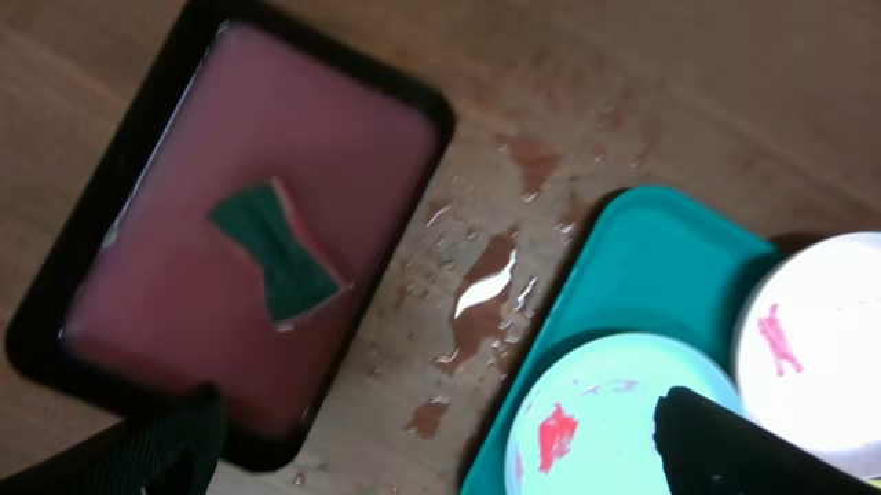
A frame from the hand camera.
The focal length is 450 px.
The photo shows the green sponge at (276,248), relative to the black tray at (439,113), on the left.
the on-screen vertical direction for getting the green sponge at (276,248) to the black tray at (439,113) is up
